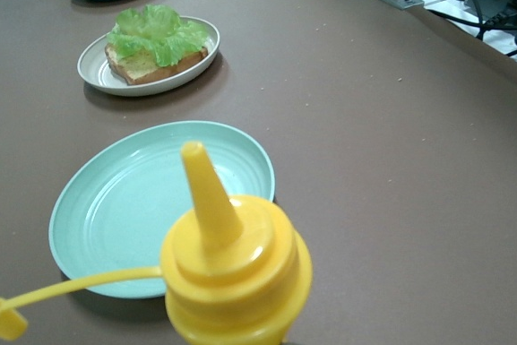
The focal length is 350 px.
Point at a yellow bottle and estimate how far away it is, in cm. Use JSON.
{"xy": [236, 263], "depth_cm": 8.8}
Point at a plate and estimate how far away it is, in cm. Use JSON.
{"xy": [115, 213], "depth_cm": 32.1}
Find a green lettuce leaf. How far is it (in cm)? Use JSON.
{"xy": [156, 30], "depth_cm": 48.7}
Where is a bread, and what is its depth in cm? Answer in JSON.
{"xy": [138, 68], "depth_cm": 45.8}
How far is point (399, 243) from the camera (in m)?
0.29
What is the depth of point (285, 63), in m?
0.48
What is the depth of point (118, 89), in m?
0.42
